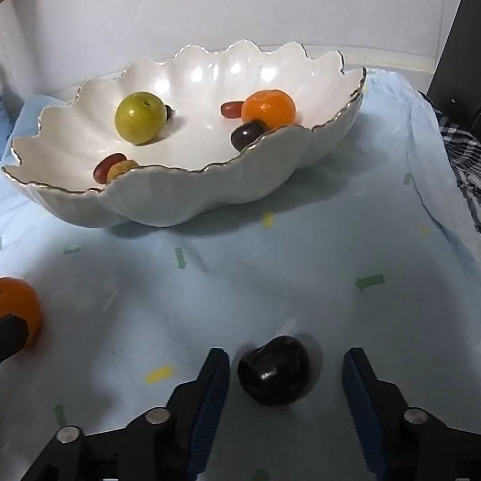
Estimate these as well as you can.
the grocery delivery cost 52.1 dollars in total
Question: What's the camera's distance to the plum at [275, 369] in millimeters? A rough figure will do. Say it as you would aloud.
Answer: One hundred eleven millimetres

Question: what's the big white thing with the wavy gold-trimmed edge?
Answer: a scalloped bowl

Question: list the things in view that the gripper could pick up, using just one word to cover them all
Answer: fruit

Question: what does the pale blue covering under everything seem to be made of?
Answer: it looks like some kind of cloth.

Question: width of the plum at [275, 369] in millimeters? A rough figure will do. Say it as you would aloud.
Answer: Twenty-eight millimetres

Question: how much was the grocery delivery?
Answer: 52.1 dollars

